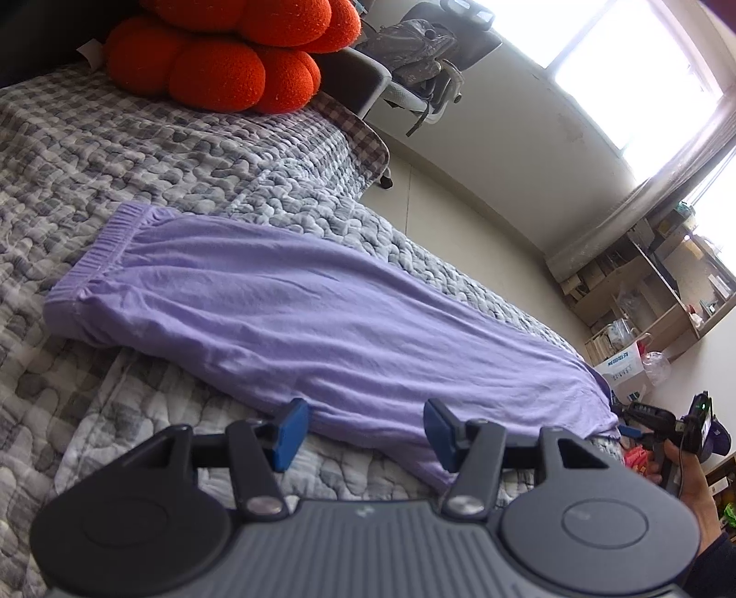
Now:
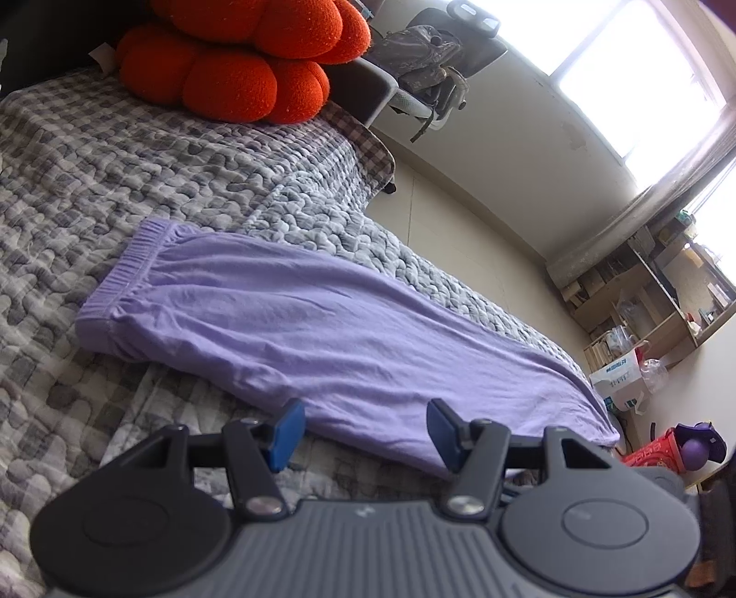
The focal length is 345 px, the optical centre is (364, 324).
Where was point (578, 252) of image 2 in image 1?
[578, 245]
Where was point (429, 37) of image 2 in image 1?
[423, 31]
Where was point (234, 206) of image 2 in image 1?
[218, 192]
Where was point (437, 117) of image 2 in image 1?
[433, 111]
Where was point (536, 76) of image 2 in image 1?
[531, 69]
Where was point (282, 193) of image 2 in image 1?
[268, 178]
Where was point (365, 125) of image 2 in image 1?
[357, 116]
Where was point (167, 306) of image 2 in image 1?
[137, 286]
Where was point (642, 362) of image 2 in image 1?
[644, 355]
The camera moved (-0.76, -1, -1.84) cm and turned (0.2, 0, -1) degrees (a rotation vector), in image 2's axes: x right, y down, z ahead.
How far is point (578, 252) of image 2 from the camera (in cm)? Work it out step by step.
Same point in image 1: (578, 245)
Lens distortion: too large to triangulate
Depth: about 204.5 cm
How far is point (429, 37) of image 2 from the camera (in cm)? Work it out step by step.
Same point in image 1: (423, 31)
Lens distortion: too large to triangulate
Depth: about 111.6 cm
